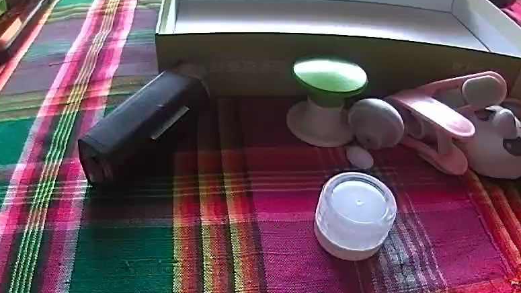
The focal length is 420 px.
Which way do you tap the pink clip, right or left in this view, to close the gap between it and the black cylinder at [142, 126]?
left
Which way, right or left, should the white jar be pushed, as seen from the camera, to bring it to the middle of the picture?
left
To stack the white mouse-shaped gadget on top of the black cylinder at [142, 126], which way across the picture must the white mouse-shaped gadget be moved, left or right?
left
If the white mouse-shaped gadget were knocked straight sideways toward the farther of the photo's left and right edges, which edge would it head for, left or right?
left
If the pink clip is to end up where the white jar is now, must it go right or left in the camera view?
left
